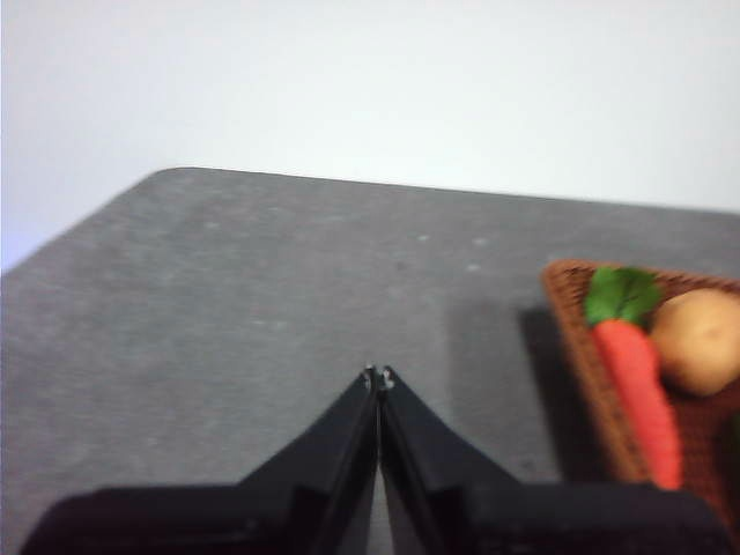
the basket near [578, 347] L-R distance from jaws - right: 115 mm
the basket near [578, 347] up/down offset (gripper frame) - down: 72 mm
